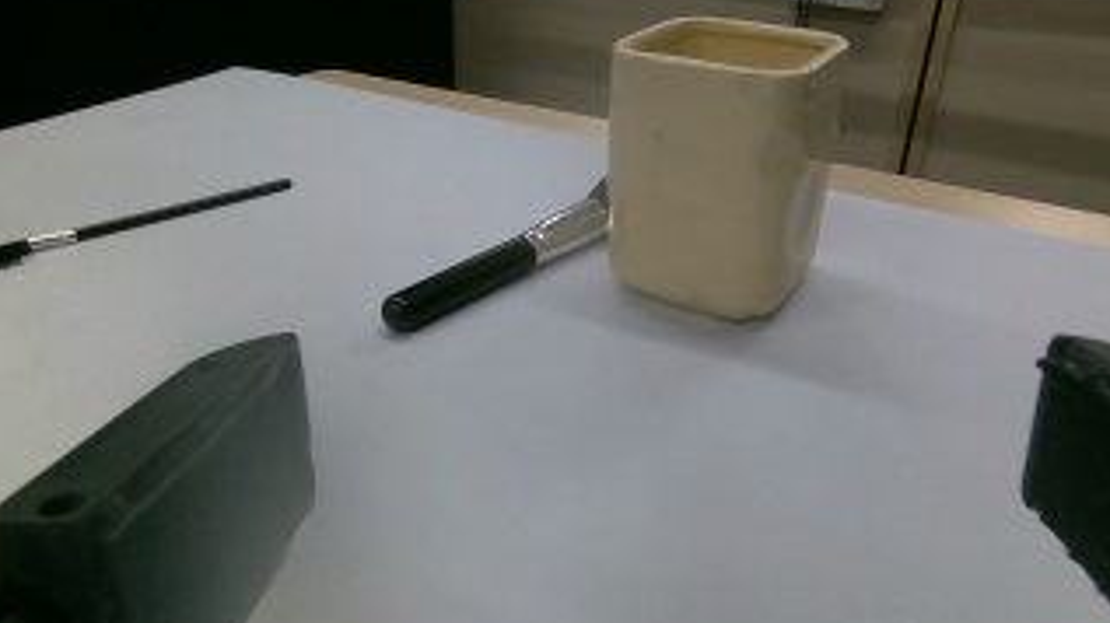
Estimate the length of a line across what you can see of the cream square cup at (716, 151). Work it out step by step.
True span ≈ 13.2 cm
Endpoints: (696, 308), (734, 20)
Apparent span = √((734 - 696)² + (308 - 20)²) = 290 px
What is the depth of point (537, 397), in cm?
28.6
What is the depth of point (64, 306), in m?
0.34
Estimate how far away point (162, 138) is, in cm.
52.5
